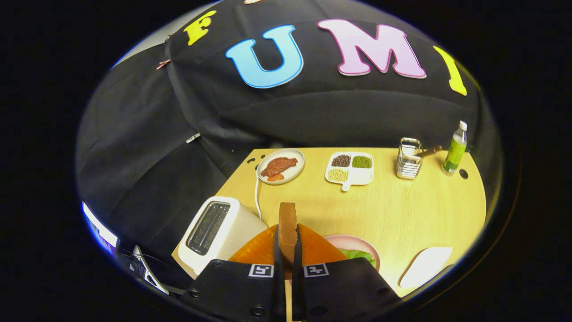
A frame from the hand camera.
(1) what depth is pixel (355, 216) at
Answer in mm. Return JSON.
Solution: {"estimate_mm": 330}
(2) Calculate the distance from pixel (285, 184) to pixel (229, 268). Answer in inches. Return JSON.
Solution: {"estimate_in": 18.1}
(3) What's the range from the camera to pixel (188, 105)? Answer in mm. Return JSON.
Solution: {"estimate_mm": 714}
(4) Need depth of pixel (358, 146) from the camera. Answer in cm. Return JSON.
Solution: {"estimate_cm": 60.7}
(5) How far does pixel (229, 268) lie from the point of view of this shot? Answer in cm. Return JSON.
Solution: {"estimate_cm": 6.0}
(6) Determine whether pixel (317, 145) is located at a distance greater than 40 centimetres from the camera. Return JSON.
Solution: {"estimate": true}
